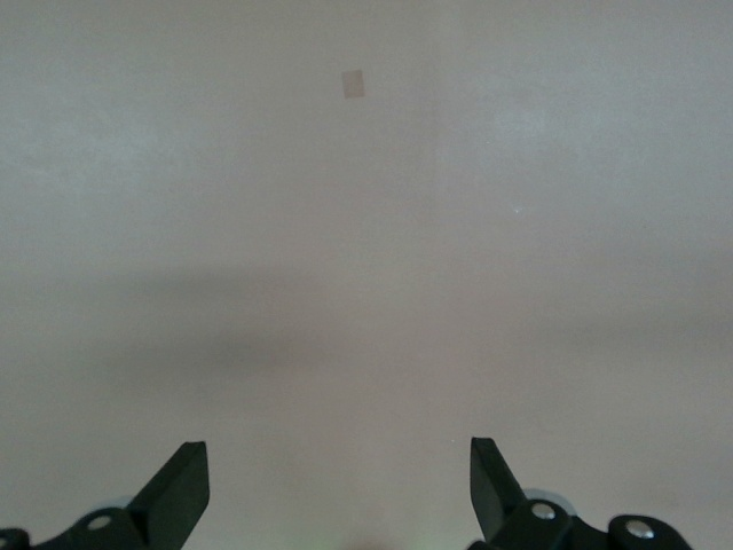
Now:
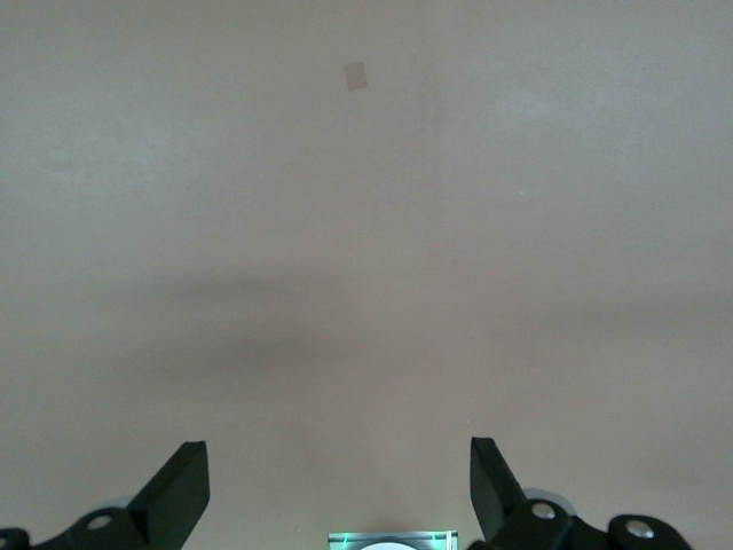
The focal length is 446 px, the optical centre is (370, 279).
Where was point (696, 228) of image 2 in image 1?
[686, 253]
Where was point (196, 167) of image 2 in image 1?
[181, 169]
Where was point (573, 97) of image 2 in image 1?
[571, 118]
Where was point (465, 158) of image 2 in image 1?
[461, 173]
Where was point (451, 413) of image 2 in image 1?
[437, 431]
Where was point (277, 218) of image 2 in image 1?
[265, 226]
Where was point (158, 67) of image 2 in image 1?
[145, 62]
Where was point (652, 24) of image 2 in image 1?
[650, 50]
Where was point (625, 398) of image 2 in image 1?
[611, 420]
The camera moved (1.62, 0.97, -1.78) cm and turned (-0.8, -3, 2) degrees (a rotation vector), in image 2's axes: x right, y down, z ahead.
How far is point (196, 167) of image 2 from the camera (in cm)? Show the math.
Match in image 1: (181, 169)
Lens distortion: small
With the camera's turn undone = (181, 169) rotated by (0.8, 3, -2) degrees = (204, 171)
Shift in x = 204 - 196 = 8 px, too small to triangulate
Depth: about 55.8 cm
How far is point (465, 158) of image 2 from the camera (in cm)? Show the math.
Match in image 1: (461, 173)
Lens distortion: small
With the camera's turn undone = (461, 173) rotated by (0.8, 3, -2) degrees = (482, 162)
Shift in x = 482 - 465 = 17 px
Pixels from centre = 482 - 370 = 112 px
Depth = (focal length * move right - pixels from centre * move ahead) / shift = (446 * 1.62 - 112 * (-1.78)) / 17 = (722.52 - (-199.36)) / 17 = 921.88 / 17 = 54.2 cm
